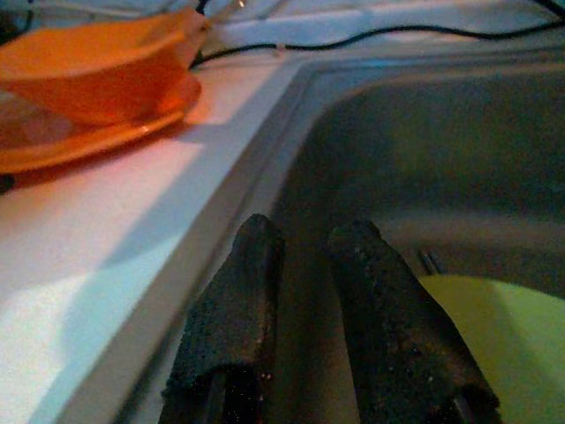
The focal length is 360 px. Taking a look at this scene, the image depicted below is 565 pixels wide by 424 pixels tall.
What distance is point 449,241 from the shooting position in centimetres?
34.8

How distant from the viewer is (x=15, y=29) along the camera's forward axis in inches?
18.38

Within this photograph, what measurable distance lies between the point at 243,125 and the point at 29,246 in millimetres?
155

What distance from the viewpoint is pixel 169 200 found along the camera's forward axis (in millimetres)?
197

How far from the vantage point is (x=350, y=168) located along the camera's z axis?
301mm

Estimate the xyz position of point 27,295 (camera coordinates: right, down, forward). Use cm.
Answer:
(-10.9, 3.8, 15.1)

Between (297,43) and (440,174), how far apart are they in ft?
0.692

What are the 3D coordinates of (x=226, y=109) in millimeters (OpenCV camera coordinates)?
(-46, -82, 297)

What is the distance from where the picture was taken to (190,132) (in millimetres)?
265

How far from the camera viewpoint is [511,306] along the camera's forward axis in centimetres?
28.7

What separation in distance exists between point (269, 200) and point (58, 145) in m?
0.164

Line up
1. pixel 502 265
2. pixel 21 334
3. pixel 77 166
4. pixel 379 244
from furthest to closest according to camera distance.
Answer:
pixel 502 265 → pixel 77 166 → pixel 21 334 → pixel 379 244

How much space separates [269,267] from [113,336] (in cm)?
8.7

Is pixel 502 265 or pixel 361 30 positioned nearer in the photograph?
pixel 502 265

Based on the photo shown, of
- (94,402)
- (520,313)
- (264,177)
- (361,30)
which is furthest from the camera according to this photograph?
(361,30)

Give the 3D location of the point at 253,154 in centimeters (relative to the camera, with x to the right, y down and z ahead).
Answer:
(-1.8, -3.4, 22.8)

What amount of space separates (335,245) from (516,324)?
261 mm

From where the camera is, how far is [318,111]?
0.272m

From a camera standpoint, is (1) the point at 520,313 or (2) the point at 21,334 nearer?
(2) the point at 21,334

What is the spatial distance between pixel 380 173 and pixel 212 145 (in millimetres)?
161

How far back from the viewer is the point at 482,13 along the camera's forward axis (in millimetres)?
337

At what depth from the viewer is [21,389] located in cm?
11.8

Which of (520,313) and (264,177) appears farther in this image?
(520,313)
